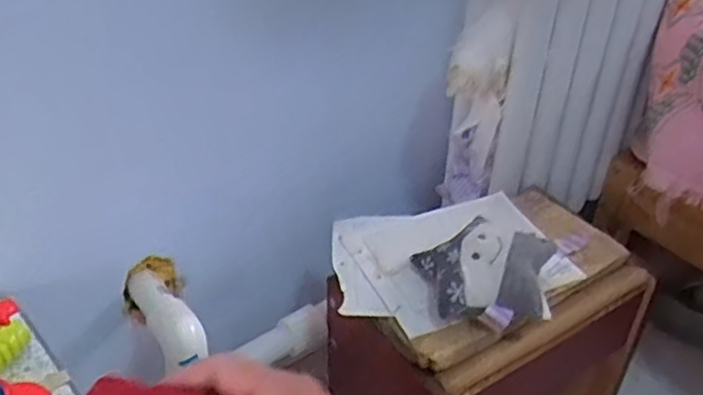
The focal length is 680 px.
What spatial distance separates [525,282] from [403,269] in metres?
0.121

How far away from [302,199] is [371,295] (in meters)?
0.301

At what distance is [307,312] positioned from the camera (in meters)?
0.744

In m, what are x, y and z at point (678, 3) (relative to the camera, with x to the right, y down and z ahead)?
(0.399, -0.237, 0.834)

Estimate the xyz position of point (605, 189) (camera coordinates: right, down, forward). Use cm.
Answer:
(37.3, -1.1, 100.4)

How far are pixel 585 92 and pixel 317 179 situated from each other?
0.357 m

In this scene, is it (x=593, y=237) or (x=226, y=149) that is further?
(x=226, y=149)

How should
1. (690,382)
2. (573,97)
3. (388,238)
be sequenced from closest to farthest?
(388,238) < (573,97) < (690,382)

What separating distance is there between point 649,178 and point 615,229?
0.158 m

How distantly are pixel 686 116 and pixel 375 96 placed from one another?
385 mm

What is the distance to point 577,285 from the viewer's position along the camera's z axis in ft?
2.222

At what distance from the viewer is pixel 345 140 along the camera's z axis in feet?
2.917

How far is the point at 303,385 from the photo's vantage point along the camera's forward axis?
0.330 metres

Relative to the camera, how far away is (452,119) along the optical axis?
0.831m

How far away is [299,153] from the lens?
915 mm

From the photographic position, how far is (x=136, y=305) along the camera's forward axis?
676 millimetres

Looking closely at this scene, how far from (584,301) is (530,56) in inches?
10.40

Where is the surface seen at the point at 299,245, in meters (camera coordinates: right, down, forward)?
(-0.071, 0.066, 0.931)

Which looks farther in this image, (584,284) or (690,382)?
(690,382)

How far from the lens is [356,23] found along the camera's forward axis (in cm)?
83.5

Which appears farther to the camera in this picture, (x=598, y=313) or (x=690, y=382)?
(x=690, y=382)

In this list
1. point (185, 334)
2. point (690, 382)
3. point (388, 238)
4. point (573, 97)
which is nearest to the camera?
point (185, 334)

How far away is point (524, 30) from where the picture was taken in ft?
2.327
